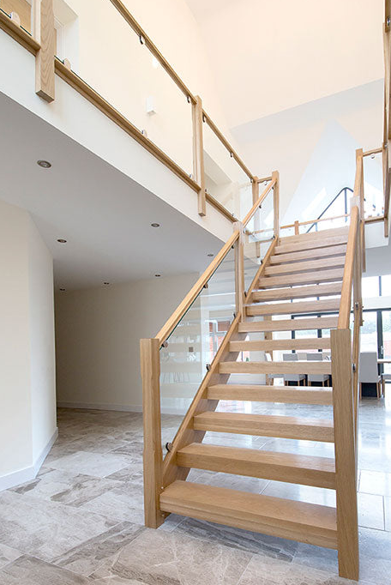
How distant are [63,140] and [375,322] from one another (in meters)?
10.5

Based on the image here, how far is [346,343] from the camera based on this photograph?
1699 millimetres

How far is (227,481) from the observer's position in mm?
2829

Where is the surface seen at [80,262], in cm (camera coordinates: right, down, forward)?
(-192, -42, 611)

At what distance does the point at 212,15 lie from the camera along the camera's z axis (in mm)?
8407

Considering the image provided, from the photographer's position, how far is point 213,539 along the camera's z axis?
6.31 ft

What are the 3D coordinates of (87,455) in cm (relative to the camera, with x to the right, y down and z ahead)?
(-128, 199, 393)

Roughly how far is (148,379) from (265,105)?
27.9 feet

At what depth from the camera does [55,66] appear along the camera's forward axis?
2666 millimetres

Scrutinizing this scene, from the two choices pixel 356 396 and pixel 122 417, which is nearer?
pixel 356 396

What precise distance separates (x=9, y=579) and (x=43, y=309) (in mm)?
3208

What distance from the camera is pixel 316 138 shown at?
9.23m

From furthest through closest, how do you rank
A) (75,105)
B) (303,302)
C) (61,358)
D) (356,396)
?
(61,358) → (303,302) → (75,105) → (356,396)

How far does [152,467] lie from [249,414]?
0.79m

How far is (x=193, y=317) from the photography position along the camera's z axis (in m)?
2.92

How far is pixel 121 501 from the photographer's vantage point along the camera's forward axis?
101 inches

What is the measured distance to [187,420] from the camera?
2.58m

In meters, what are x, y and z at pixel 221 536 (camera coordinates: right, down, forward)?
(0.17, 1.57, 1.96)

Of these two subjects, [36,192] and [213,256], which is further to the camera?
[213,256]

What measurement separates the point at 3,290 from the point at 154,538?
263cm

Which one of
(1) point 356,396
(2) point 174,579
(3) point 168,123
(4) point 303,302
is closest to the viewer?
(2) point 174,579

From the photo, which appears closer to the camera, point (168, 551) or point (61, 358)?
point (168, 551)

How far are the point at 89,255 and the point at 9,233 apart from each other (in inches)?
81.6
